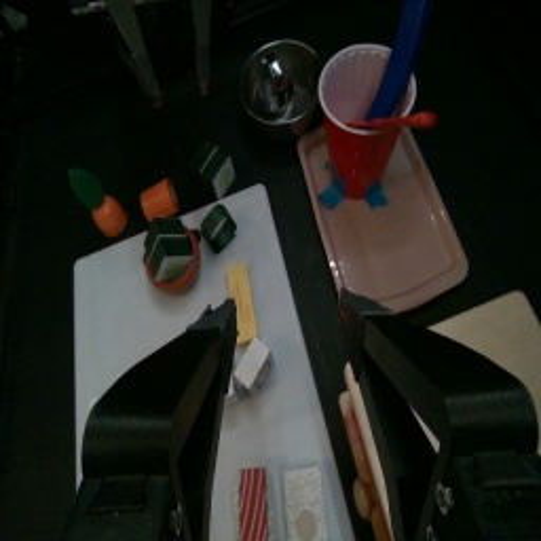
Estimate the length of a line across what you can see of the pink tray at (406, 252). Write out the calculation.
True size ~ 14.6 cm
Edge pixels: (322, 232), (439, 193)
Size in the image = sqrt((439 - 322)**2 + (232 - 193)**2) = 123 px
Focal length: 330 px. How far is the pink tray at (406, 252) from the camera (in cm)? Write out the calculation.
Distance from the camera = focal length * true size / size in the image = 330 * 14.6 / 123 = 39.2 cm
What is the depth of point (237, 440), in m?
0.348
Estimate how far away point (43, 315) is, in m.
0.419
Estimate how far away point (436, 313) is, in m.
0.364
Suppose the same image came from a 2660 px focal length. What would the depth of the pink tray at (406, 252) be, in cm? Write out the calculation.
Distance from the camera = focal length * true size / size in the image = 2660 * 14.6 / 123 = 315.7 cm
